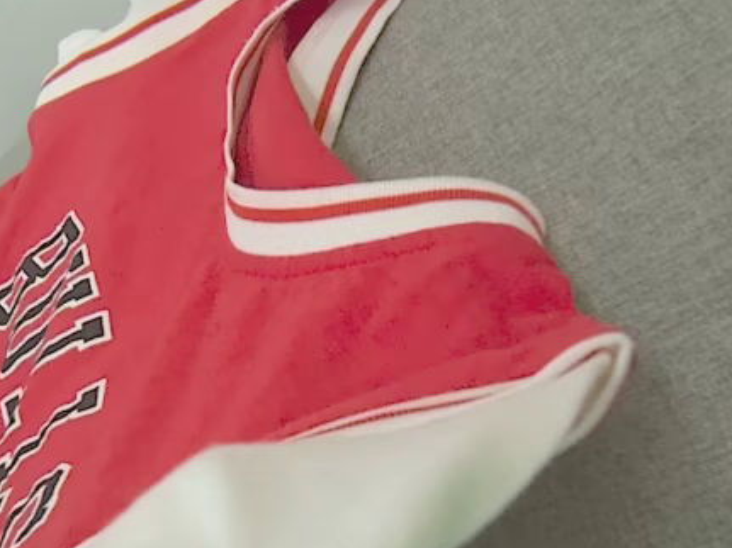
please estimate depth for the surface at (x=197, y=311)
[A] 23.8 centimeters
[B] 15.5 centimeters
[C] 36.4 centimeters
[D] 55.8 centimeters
A

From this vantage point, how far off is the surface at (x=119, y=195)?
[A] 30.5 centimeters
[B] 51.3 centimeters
A

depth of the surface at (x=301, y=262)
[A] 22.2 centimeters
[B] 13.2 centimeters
A

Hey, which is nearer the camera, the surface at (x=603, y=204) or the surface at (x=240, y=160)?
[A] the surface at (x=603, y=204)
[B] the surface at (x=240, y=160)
A

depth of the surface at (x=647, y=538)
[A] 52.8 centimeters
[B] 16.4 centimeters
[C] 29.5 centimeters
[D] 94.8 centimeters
B

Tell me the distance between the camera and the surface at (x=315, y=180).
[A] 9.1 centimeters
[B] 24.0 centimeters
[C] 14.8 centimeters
B

